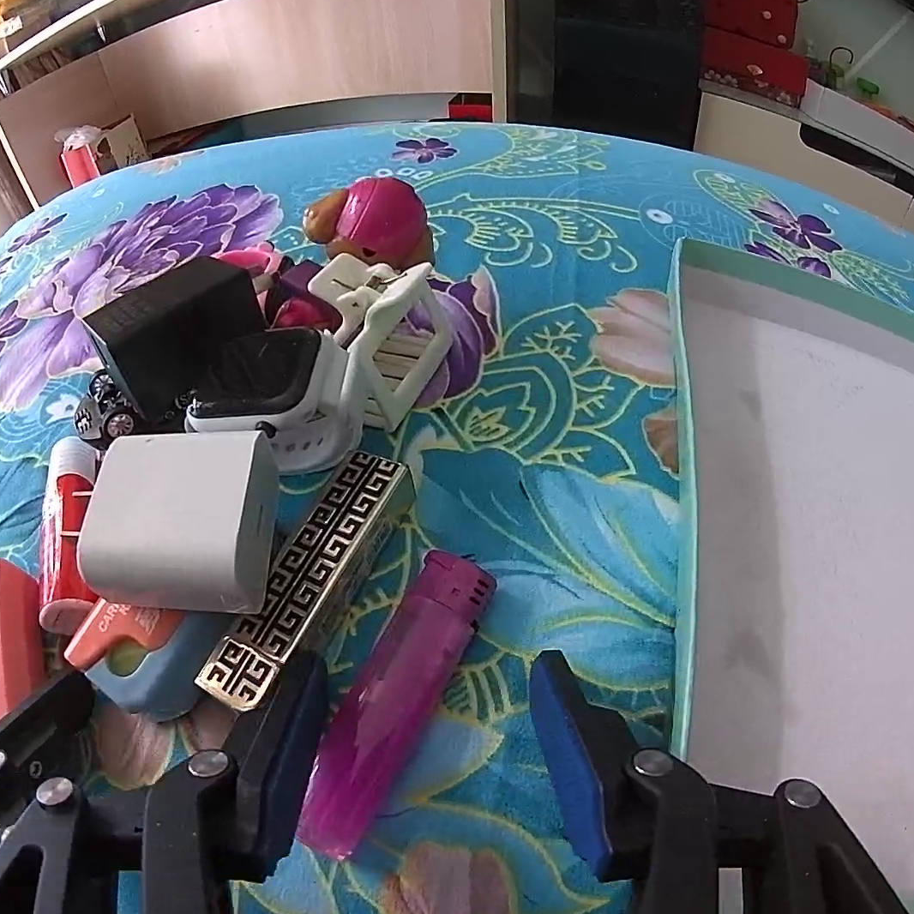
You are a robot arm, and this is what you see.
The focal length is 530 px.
Q1. What's the spatial distance between the magenta lighter near (x=399, y=703) and the mint-rimmed white tray near (x=691, y=454)? Roughly is fine.
A1. 4 inches

Q2. narrower than 2 inches, the magenta lighter? Return a boolean.
A2. true

Q3. Work out how far the magenta lighter is from the camera's viewpoint. Roughly is fine.
A3. 5 inches

